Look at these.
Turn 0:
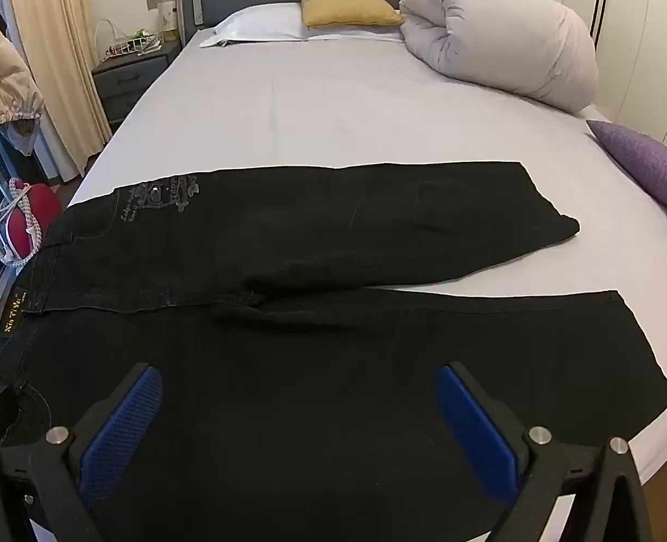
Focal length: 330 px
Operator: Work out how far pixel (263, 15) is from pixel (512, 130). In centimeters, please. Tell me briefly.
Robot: The distance of pixel (263, 15) from pixel (512, 130) is about 134.4cm.
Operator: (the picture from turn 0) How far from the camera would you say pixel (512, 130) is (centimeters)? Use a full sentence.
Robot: Seen from the camera, pixel (512, 130) lies at a depth of 71.0cm.
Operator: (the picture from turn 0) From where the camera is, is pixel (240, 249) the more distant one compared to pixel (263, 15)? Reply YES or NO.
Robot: NO
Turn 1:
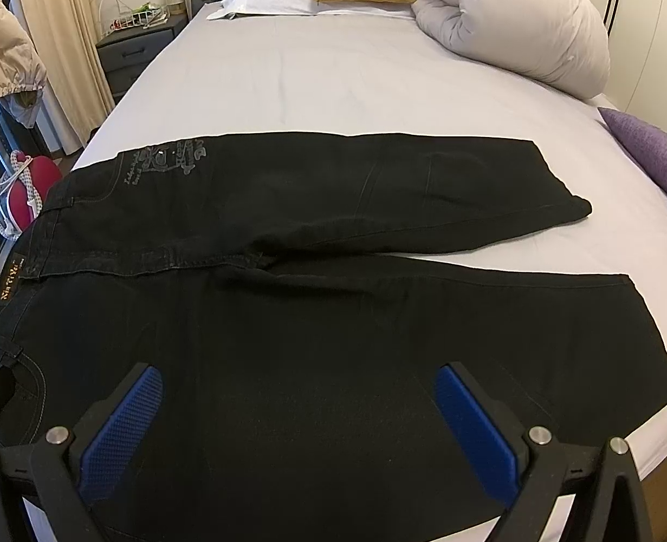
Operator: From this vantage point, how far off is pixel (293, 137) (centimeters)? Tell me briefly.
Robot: The distance between the lens and pixel (293, 137) is 41.7cm.
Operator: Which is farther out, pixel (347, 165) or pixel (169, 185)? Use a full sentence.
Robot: Of pixel (347, 165) and pixel (169, 185), the more remote from the camera is pixel (347, 165).
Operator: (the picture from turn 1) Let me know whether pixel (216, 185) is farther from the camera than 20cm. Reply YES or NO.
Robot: YES
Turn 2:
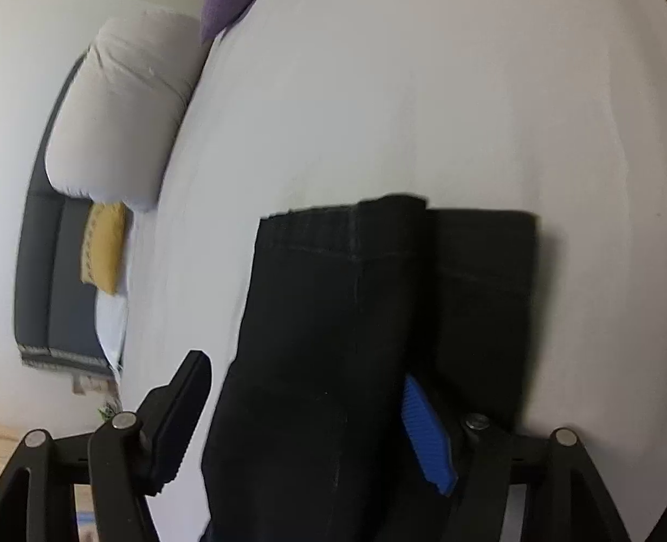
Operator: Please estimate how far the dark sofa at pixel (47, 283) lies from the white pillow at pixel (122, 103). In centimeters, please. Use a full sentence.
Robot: The distance from the dark sofa at pixel (47, 283) to the white pillow at pixel (122, 103) is 151.9cm.
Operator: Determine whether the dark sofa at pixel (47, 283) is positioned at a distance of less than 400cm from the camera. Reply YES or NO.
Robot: YES
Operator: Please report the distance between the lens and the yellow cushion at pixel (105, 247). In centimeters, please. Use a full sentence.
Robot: From the lens, the yellow cushion at pixel (105, 247) is about 130.7cm away.
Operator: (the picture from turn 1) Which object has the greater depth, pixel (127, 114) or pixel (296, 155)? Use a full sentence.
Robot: Of pixel (127, 114) and pixel (296, 155), the camera is farther from pixel (127, 114).
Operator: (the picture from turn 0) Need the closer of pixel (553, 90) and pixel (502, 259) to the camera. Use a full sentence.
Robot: Checking pixel (553, 90) against pixel (502, 259), the one with less depth is pixel (502, 259).
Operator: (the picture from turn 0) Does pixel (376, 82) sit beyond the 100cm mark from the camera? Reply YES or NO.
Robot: NO
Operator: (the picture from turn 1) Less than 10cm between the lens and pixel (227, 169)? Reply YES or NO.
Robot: NO
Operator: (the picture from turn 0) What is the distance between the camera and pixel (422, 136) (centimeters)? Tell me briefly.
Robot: In camera coordinates, pixel (422, 136) has a depth of 61.4cm.
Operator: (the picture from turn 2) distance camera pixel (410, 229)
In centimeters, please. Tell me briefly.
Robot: The scene depth at pixel (410, 229) is 11.6cm.
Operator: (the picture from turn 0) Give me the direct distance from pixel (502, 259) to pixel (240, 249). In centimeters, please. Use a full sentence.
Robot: The vector from pixel (502, 259) to pixel (240, 249) has a length of 32.4cm.
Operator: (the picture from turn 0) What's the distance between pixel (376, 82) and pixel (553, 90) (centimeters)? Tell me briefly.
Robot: Between pixel (376, 82) and pixel (553, 90), the distance is 73.8cm.
